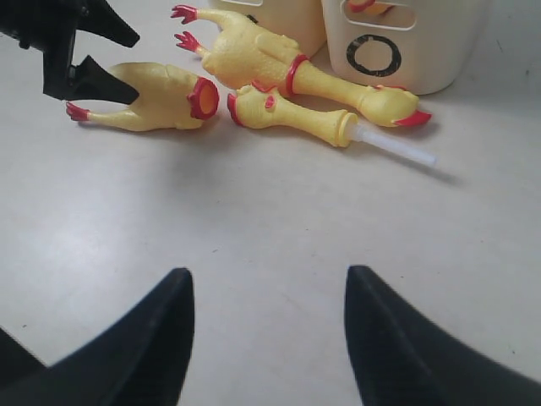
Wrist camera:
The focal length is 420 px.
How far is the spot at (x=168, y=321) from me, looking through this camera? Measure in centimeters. Approximately 9.3cm
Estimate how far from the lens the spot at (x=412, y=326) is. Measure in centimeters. Approximately 8.4cm
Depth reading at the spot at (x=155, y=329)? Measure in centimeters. Approximately 8.5cm
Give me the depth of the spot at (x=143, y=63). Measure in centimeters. Approximately 50.0cm
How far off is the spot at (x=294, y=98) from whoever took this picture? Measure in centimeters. Approximately 52.5cm
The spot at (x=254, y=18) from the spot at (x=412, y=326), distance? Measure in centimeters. Approximately 51.1cm
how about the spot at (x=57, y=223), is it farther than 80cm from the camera No
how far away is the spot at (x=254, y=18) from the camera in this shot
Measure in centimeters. Approximately 53.2cm
